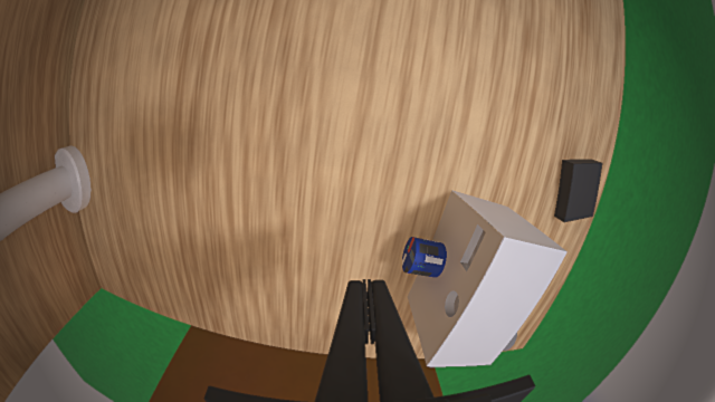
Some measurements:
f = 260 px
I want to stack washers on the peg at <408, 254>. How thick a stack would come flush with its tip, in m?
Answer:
approximately 0.03 meters
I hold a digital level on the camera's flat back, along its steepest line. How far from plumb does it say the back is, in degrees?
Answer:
approximately 70°
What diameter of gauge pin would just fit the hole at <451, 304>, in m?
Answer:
approximately 0.02 meters
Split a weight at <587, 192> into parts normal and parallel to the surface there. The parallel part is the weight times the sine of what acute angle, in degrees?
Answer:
approximately 0°
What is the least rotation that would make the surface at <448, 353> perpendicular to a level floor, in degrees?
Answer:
approximately 90°
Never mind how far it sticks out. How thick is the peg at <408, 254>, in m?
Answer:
approximately 0.03 meters
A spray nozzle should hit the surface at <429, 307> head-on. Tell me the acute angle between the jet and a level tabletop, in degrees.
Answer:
approximately 0°
